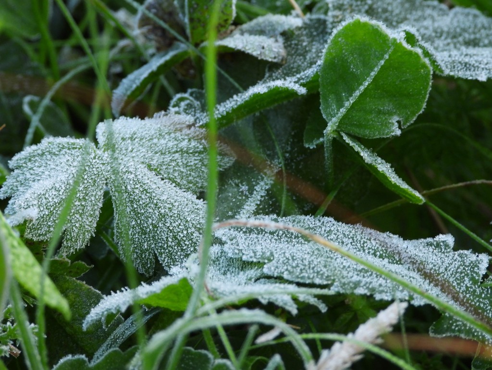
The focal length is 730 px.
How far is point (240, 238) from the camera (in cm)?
11.5
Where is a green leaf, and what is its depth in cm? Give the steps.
Location: (371, 81)
Endpoints: (354, 20), (386, 135)
Span in the image = √((386 − 354)² + (135 − 20)²) = 119 px
True span ≈ 2.0 cm
Depth = focal length × true span / span in the image = 730 × 2.0 / 119 = 12.3 cm
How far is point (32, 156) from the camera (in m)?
0.122
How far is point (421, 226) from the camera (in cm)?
16.6
